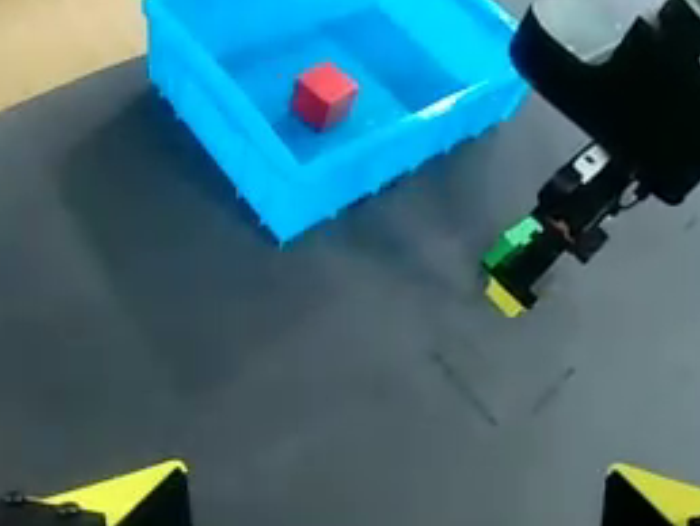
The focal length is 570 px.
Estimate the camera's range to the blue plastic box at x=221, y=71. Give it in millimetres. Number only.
281
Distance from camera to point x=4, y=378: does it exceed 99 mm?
yes
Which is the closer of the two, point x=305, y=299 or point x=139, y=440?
point x=139, y=440
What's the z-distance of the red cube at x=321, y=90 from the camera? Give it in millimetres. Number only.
343
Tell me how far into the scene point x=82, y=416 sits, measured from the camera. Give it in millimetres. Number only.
251
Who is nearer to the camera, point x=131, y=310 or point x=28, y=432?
point x=28, y=432
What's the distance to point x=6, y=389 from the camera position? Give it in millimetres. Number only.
246
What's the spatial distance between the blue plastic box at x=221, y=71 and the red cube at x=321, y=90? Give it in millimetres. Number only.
80
